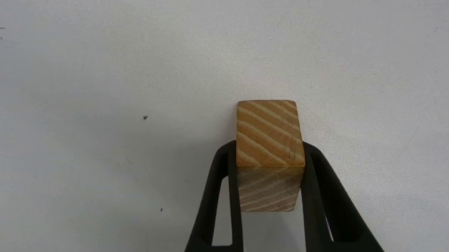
Work out how long the triangular building block is. Answer in a sentence.
In the real world, the longest dimension of the triangular building block is about 48 millimetres.
In the real world, how wide is the triangular building block? Answer in a sentence.
The triangular building block has a width of 25 millimetres.
distance from camera to the triangular building block? Answer in a sentence.
The distance between the camera and the triangular building block comes out to 110 millimetres.
